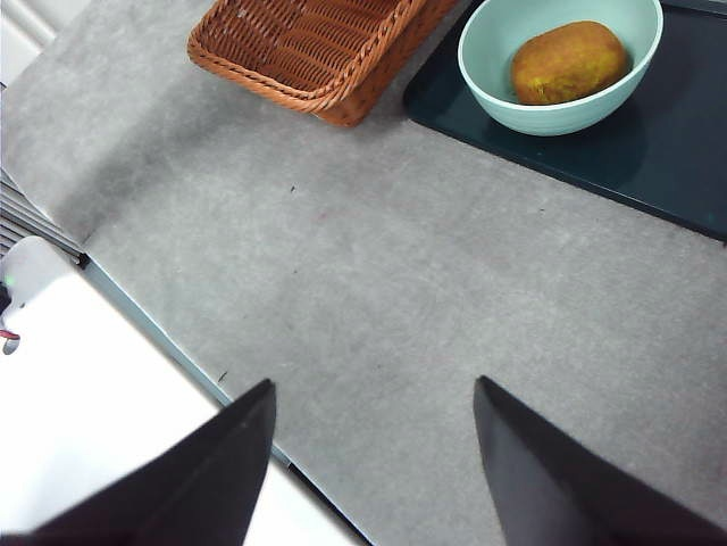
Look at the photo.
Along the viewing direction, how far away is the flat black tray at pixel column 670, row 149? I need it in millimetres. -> 321 mm
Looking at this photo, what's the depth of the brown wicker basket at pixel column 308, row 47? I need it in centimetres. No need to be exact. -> 48 cm
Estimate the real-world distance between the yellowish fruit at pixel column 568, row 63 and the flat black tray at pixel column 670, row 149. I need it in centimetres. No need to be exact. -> 8 cm
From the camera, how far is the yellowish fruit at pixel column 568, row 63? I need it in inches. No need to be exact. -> 12 in
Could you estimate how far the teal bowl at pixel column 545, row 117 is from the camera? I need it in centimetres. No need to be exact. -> 31 cm
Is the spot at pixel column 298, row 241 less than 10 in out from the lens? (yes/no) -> no
